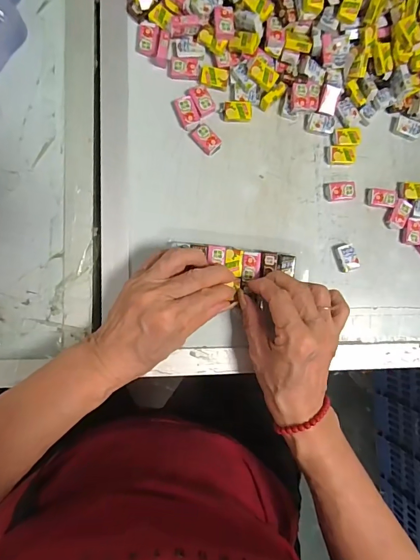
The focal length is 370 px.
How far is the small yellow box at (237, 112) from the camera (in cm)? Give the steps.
Edge pixels: (223, 111), (252, 111)
Actual size ≈ 2.7 cm
Apparent size = 252 - 223 = 29 px
Depth = focal length · actual size / apparent size = 370 · 2.7 / 29 = 34.4 cm
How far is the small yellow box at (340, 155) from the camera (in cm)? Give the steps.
Edge pixels: (328, 155), (356, 155)
Actual size ≈ 2.7 cm
Apparent size = 356 - 328 = 28 px
Depth = focal length · actual size / apparent size = 370 · 2.7 / 28 = 35.7 cm
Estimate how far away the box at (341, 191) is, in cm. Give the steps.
Edge pixels: (323, 193), (355, 190)
Actual size ≈ 3.2 cm
Apparent size = √((355 - 323)² + (193 - 190)²) = 32 px
Depth = focal length · actual size / apparent size = 370 · 3.2 / 32 = 37.0 cm
